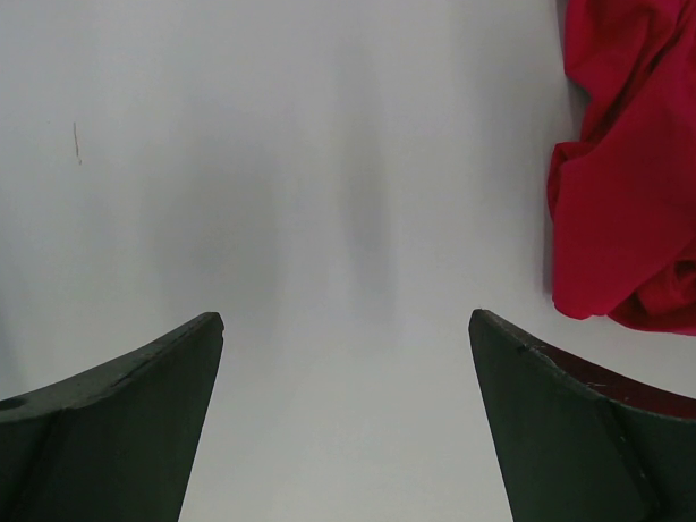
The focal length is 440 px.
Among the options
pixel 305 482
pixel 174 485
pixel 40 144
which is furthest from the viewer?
pixel 305 482

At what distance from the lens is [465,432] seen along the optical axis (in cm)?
31.3

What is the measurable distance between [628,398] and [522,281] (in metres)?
0.25

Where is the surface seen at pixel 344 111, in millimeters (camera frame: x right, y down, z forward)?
(-3, -98, 293)

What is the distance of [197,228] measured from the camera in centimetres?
28.2

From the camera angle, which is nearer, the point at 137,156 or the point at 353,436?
the point at 137,156

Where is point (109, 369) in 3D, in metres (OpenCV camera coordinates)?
(-0.051, 0.023, 0.095)

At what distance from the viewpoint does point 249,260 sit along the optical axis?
0.29m

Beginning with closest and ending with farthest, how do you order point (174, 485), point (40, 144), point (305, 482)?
point (174, 485), point (40, 144), point (305, 482)

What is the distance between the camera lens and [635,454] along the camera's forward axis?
2.49 inches

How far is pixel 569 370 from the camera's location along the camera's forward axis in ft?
0.30

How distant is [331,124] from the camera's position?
0.957 ft

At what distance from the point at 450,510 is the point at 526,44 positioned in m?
0.34

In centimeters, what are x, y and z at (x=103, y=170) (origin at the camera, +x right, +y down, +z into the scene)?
(-15.1, -5.5, 27.2)

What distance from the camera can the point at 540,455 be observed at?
95 mm

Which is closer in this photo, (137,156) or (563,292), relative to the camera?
(137,156)

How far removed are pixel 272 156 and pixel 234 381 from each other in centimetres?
14.9

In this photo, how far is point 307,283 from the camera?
293 millimetres

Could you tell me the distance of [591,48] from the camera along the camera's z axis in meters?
0.31

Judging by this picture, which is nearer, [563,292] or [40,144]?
[40,144]

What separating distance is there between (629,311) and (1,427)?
1.143ft

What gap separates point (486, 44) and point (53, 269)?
1.045 feet

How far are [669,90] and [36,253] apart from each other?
16.13 inches
